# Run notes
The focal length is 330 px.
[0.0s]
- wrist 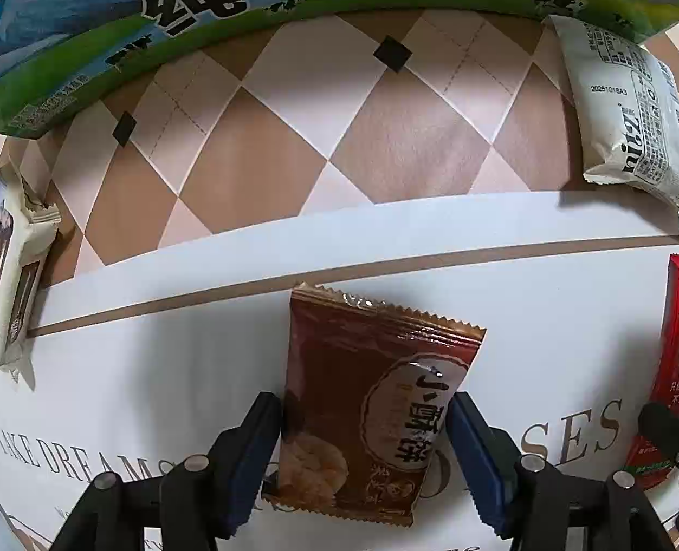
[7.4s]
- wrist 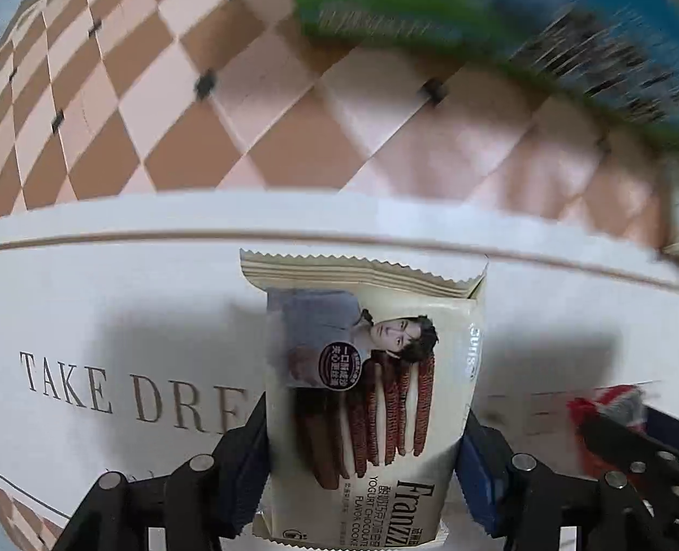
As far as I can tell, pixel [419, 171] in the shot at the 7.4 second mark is 15.6 centimetres from the camera.
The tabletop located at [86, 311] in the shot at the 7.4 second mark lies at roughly 15.0 centimetres from the camera.
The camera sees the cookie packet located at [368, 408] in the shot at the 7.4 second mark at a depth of 8.3 centimetres.
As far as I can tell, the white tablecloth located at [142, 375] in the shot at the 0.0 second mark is 12.9 centimetres from the camera.
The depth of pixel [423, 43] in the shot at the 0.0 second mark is 10.9 centimetres.
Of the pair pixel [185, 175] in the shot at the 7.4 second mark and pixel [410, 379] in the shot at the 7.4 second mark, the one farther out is pixel [185, 175] in the shot at the 7.4 second mark.
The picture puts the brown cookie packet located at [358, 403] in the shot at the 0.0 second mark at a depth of 10.6 centimetres.
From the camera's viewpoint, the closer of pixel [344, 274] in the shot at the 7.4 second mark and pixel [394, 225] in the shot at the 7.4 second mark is pixel [344, 274] in the shot at the 7.4 second mark.
